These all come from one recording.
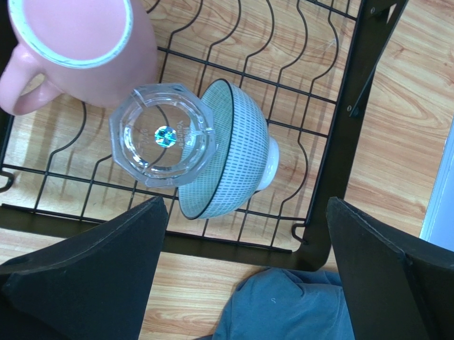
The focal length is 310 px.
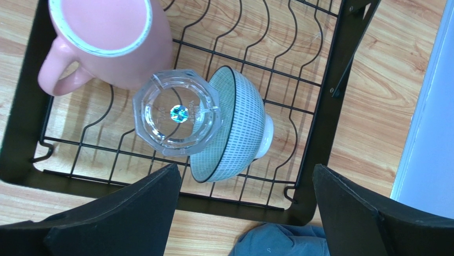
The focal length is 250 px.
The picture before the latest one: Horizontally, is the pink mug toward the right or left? Left
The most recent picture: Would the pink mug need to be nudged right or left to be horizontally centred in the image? Right
